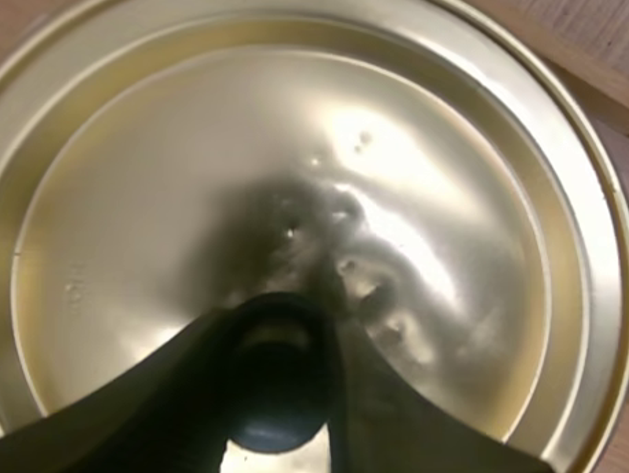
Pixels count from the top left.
- extra depth of pixel column 503, row 172 over pixel column 192, row 413 (centimetres): 2.9
- deeper object, the lid seen at column 169, row 189 vs pixel column 52, row 432: lid seen at column 169, row 189
- depth reading for pixel column 221, row 252 (centimetres): 13.6
- measured depth of pixel column 109, row 52 (centimetres): 12.0
- pixel column 52, row 432 to the lid seen at column 169, row 189 straight line (centimetres): 7.0
